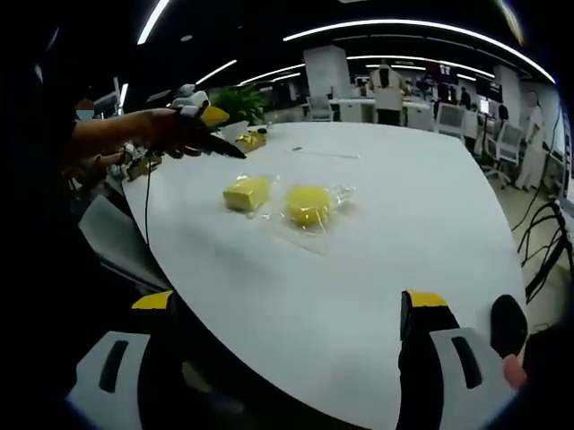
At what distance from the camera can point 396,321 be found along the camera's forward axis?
0.16 meters

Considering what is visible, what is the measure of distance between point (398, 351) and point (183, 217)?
509 mm

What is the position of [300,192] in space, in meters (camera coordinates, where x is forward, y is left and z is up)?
(0.344, -0.022, 0.036)

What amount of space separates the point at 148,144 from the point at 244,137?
0.54 meters

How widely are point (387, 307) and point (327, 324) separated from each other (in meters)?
0.07

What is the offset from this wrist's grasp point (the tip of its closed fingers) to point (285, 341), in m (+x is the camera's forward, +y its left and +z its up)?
(0.044, 0.015, -0.086)

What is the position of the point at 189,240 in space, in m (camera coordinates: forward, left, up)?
(0.352, 0.205, -0.059)

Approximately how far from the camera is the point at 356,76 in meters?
4.32

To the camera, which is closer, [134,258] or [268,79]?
[134,258]

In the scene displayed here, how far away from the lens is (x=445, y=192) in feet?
1.07

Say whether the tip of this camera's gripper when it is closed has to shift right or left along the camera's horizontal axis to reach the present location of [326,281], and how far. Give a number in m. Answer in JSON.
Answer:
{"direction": "right", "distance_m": 0.038}

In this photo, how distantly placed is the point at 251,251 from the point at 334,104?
11.086 ft

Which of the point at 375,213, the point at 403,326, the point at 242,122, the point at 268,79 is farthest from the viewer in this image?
the point at 268,79

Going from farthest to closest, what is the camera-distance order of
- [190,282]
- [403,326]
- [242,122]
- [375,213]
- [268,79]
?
1. [268,79]
2. [242,122]
3. [375,213]
4. [190,282]
5. [403,326]

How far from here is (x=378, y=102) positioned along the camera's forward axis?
7.030ft

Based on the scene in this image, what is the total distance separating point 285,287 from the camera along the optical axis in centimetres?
23.4

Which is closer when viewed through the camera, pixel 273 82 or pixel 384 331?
pixel 384 331

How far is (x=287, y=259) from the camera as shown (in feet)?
0.90

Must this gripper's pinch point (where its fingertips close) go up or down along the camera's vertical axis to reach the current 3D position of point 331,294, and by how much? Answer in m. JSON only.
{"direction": "down", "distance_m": 0.045}

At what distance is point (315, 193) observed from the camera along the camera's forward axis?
333 millimetres

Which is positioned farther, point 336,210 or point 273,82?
point 273,82

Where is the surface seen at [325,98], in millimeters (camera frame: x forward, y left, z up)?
(2959, -660, 2053)

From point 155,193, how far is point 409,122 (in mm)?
3164

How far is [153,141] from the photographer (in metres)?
0.28

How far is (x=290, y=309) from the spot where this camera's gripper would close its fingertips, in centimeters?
9.9

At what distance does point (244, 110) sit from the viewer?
840 mm

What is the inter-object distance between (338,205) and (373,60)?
20.265ft
